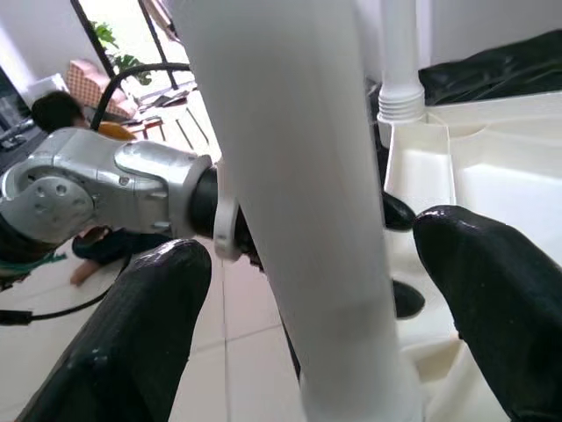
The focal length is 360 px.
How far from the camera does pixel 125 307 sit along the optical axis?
0.067 m

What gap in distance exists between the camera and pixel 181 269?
3.16 inches

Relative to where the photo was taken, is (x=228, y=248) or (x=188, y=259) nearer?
(x=188, y=259)

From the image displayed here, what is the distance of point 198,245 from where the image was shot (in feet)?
0.307

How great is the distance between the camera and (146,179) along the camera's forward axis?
0.214 metres

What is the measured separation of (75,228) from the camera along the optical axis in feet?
0.779

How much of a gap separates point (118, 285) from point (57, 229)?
19.5 cm

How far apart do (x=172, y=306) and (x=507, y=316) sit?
0.215ft

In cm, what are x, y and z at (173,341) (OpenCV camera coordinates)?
(-2.3, 2.9, 7.6)

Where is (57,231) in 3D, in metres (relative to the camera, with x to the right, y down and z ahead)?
(-0.148, 0.016, 0.235)

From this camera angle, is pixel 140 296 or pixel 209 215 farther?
pixel 209 215

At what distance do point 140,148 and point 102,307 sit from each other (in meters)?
0.177

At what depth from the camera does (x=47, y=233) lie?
0.235 meters

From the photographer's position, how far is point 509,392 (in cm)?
6.7

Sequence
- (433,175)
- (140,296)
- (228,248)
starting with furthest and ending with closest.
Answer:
(433,175), (228,248), (140,296)

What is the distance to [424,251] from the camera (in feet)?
0.316

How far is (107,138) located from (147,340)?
0.206 m

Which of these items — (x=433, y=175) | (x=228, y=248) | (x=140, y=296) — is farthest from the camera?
(x=433, y=175)

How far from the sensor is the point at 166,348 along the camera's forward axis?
7.3cm

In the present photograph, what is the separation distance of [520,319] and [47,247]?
281 millimetres

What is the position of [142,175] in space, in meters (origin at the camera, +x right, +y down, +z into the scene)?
(-0.083, -0.019, 0.214)

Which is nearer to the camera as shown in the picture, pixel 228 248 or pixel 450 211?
pixel 450 211
